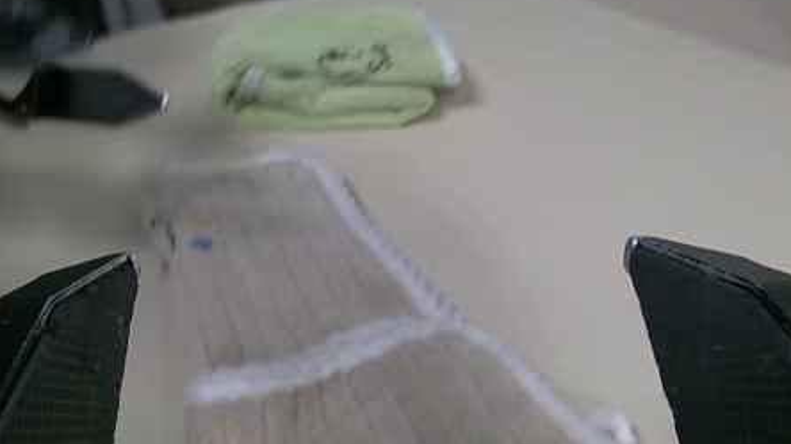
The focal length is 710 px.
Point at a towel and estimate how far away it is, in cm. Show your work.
Location: (316, 68)
Opposite edges: (214, 71), (458, 64)
Apparent size = √((458 − 214)² + (71 − 64)²) = 244 px
Physical size ≈ 16.2 cm
Depth = focal length × physical size ÷ apparent size = 710 × 16.2 ÷ 244 = 47.1 cm
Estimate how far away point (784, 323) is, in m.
0.07
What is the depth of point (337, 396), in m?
0.27
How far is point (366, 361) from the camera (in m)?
0.28
